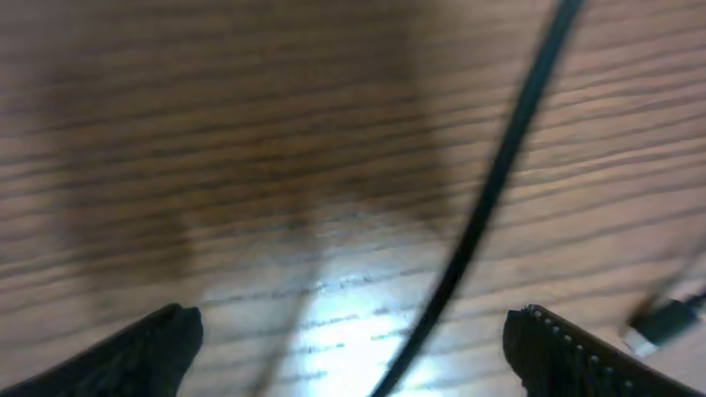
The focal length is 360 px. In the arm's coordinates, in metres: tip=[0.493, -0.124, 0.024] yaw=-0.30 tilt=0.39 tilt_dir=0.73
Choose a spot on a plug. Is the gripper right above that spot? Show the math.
Plug: pixel (662, 323)
Where the gripper would land: (335, 288)
Error right in the image ≈ 0.139 m
Error up in the image ≈ -0.023 m
Image right, in the arm's axes = (cos(yaw), sin(yaw)) = (cos(-0.30), sin(-0.30)) = (0.955, -0.296)
Image up, in the arm's axes = (-sin(yaw), cos(yaw)) = (0.296, 0.955)
Move = error right · image right + error up · image up = 0.139 · (0.955, -0.296) + (-0.023) · (0.296, 0.955) = (0.126, -0.063) m
Target = tip + move = (0.493, -0.124) + (0.126, -0.063) = (0.619, -0.187) m
Length of the move = √(0.126² + (-0.063)²) = 0.141 m
Lined up (within 0.02 m)? 0.141 ≥ 0.02, so no
